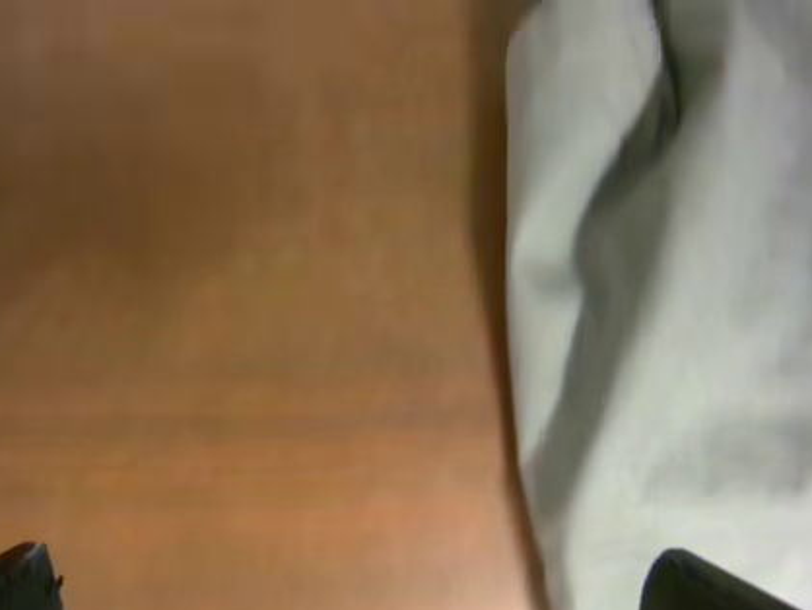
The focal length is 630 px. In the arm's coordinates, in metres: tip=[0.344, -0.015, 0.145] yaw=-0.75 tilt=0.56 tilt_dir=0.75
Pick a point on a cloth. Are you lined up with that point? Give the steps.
Cloth: pixel (741, 259)
Going straight down, the gripper lands at: (334, 487)
Offset right in the image ≈ 0.147 m
Offset up in the image ≈ 0.084 m
Image right, in the arm's axes = (cos(yaw), sin(yaw)) = (cos(-0.75), sin(-0.75)) = (0.732, -0.682)
Image up, in the arm's axes = (-sin(yaw), cos(yaw)) = (0.682, 0.732)
Move = offset right × image right + offset up × image up = 0.147 × (0.732, -0.682) + 0.084 × (0.682, 0.732) = (0.165, -0.039) m
Goal = tip + move = (0.344, -0.015) + (0.165, -0.039) = (0.509, -0.054) m
Distance to move = √(0.165² + (-0.039)²) = 0.170 m
Lined up (within 0.02 m)? 0.170 ≥ 0.02, so no
